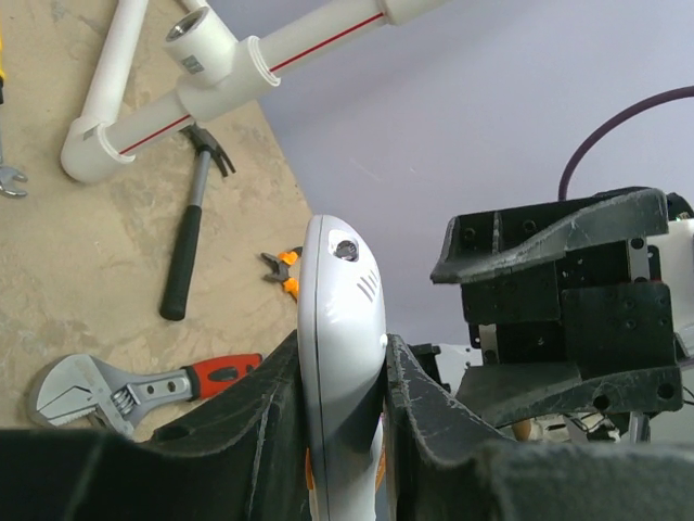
<question>checking depth order, point [429, 366] or the handset at [344, 315] nearer the camera?</question>
<answer>Looks like the handset at [344, 315].</answer>
<question>Estimate how far from the lens point [387, 135] is.</question>
<answer>Depth: 75.7 centimetres.</answer>
<question>What's the camera depth reading for point [99, 115]?</question>
<answer>Approximately 38.2 centimetres.</answer>
<question>How far is point [647, 256] from me, looking through this camera?</question>
<answer>Roughly 22.4 centimetres from the viewpoint.</answer>
<question>Report the depth value at point [512, 301].</question>
<answer>Maybe 24.1 centimetres.</answer>
<question>Hey, which is nearer the camera, point [491, 263] or point [63, 51]?</question>
<answer>Point [491, 263].</answer>
<question>what's the real distance the handset at [344, 315] to point [387, 135]</question>
<answer>Roughly 69.6 centimetres in a straight line.</answer>
<question>How much distance lies between point [647, 256] and point [99, 115], point to point?</question>
<answer>Estimated: 39.9 centimetres.</answer>
